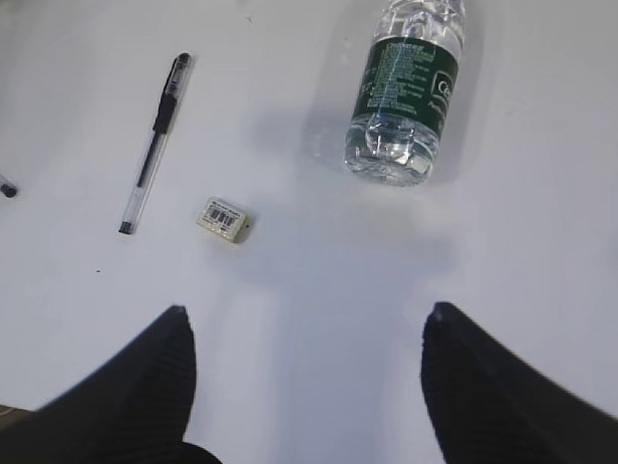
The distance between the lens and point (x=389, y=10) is 0.327 m.
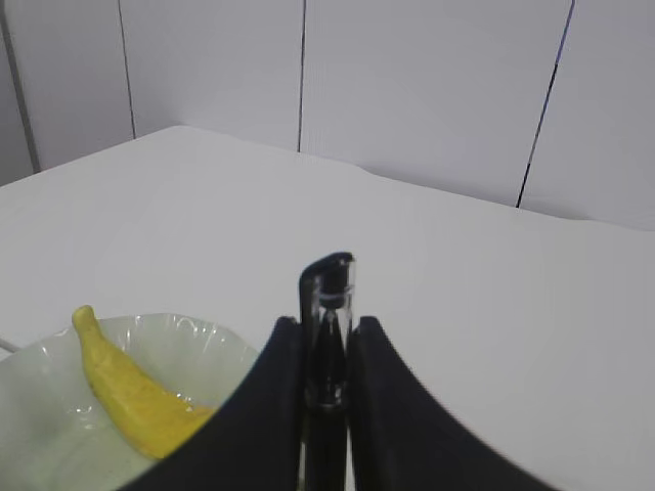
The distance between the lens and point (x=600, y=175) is 0.755 m.
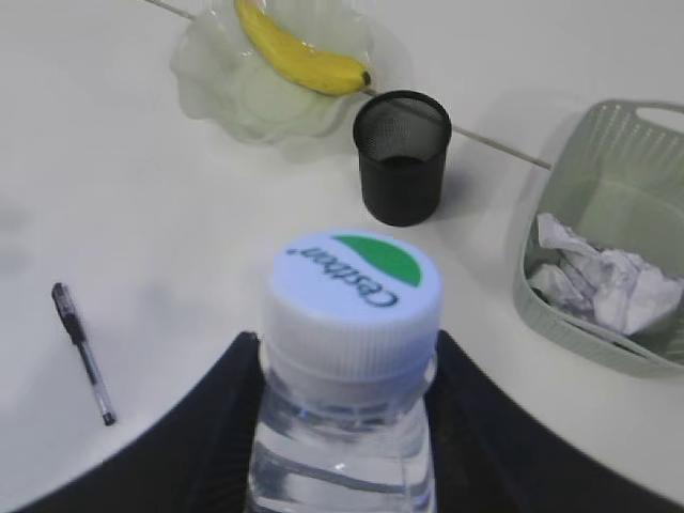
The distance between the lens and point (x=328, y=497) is 0.106 m.
